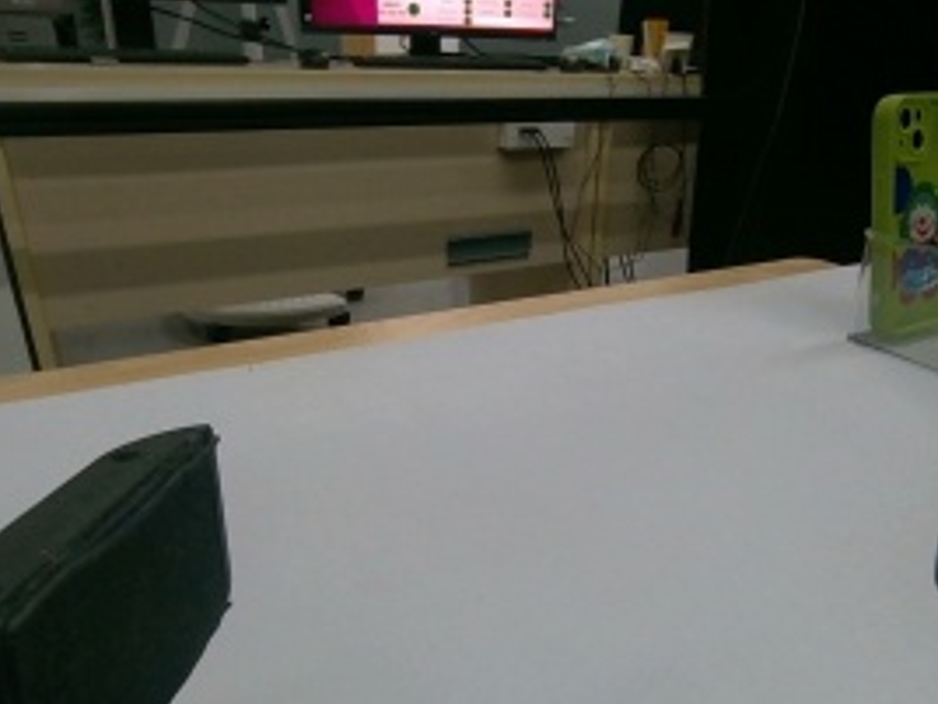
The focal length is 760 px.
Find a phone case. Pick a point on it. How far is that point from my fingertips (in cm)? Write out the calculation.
Where the fingertips would meet: at (572, 450), depth ≈ 11.2 cm
Phone case: at (915, 117), depth ≈ 46.2 cm
Forward = object depth - fingertip depth = 46.2 - 11.2 = 35.0 cm
Right of the fingertips ≈ 24.5 cm
Down from the fingertips ≈ -18.3 cm
Total distance = √(forward² + right² + down²) = √(35.0² + 24.5² + (-18.3)²) = 46.5 cm
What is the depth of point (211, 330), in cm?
210.9
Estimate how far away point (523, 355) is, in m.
0.464
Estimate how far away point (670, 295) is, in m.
0.587
